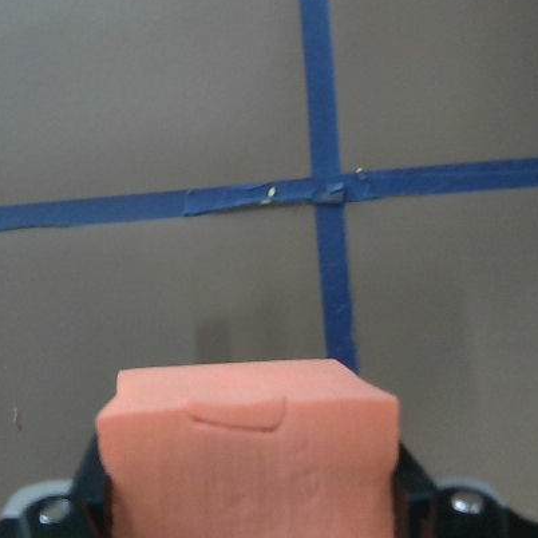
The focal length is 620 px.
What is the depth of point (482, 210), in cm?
20.4
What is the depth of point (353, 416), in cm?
12.9
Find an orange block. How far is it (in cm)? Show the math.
Position in the image: (252, 450)
Opposite edges: (99, 449), (396, 449)
Span in pixels = 396 - 99 = 297 px
Real span: about 6.0 cm
Distance = focal length * real span / span in pixels = 620 * 6.0 / 297 = 12.5 cm
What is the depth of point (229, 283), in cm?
21.6
